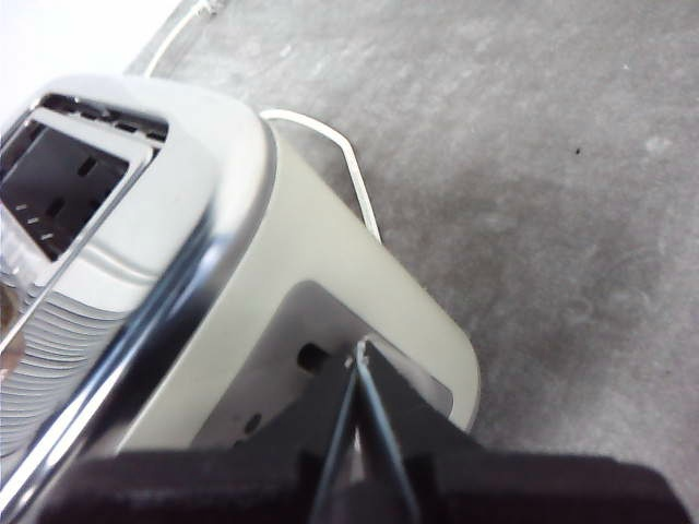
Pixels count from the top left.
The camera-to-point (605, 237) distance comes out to 24.6 cm.
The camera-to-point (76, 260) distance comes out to 13.2 cm.
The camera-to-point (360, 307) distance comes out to 14.8 cm.
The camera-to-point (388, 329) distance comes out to 16.0 cm.
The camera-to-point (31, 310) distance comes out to 13.1 cm.
